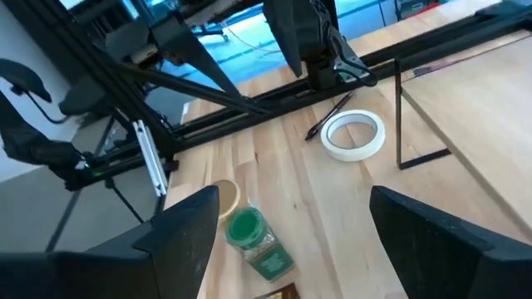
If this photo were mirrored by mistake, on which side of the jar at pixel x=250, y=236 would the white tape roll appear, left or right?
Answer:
left
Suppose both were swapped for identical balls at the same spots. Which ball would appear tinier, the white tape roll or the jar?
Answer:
the white tape roll
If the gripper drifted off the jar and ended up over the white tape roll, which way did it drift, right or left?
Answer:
right
